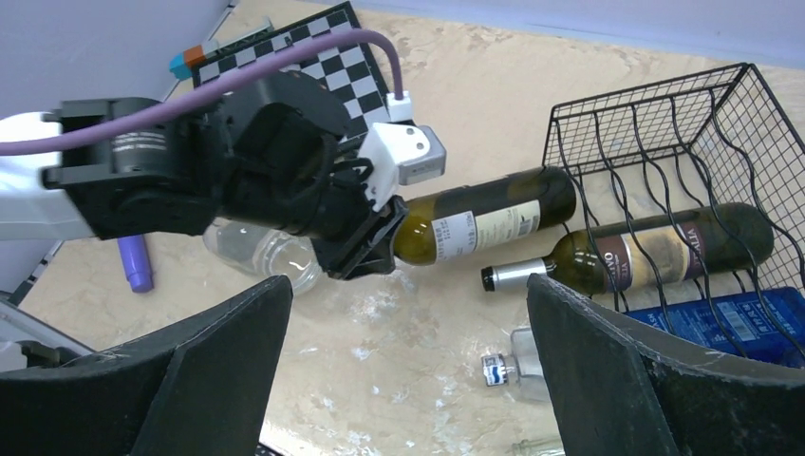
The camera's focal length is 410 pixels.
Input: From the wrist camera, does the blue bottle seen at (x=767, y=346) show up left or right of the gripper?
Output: right
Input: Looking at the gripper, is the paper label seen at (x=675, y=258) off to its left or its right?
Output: right
